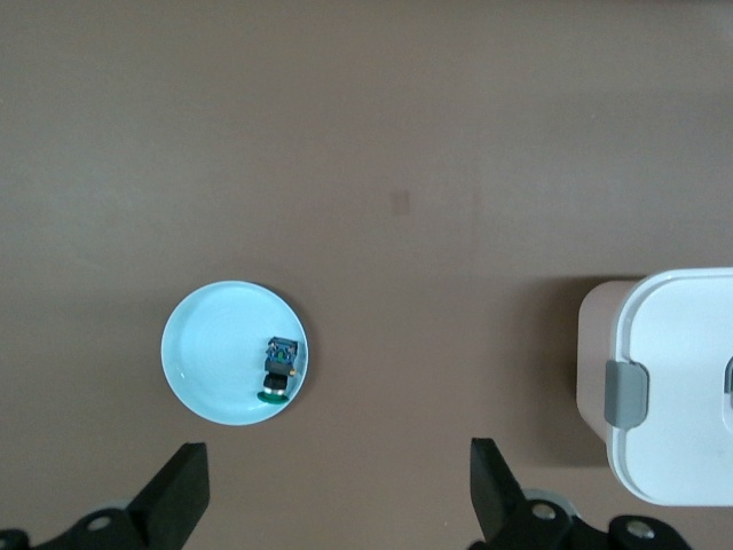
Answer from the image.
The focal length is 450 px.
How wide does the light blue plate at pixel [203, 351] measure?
Roughly 18.5 centimeters.
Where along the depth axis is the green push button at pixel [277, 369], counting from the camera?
It's 54.5 centimeters away.
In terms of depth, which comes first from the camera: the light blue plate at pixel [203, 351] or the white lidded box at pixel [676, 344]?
That's the white lidded box.
